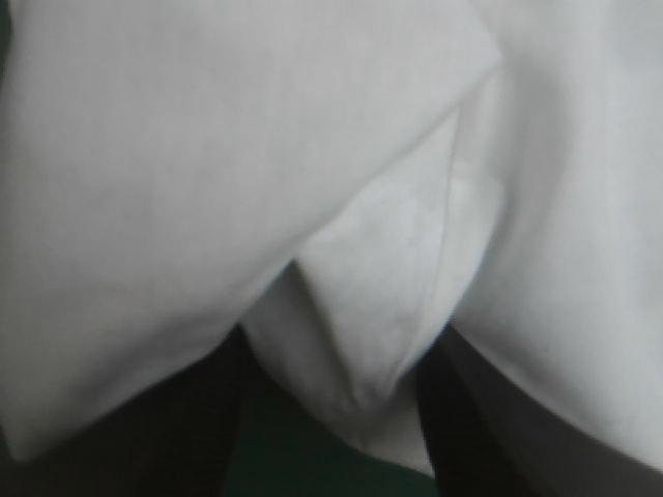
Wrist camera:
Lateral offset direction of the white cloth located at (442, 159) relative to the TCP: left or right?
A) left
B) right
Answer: B
